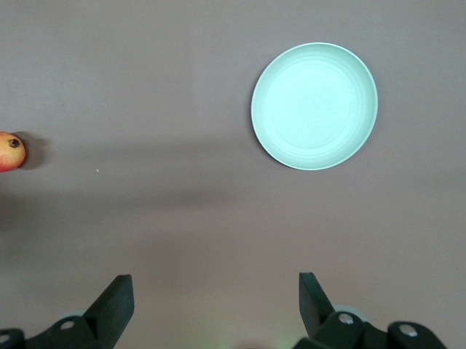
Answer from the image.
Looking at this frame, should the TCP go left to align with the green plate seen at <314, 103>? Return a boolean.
false

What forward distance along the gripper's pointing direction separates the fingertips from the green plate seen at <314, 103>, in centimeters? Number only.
37.7

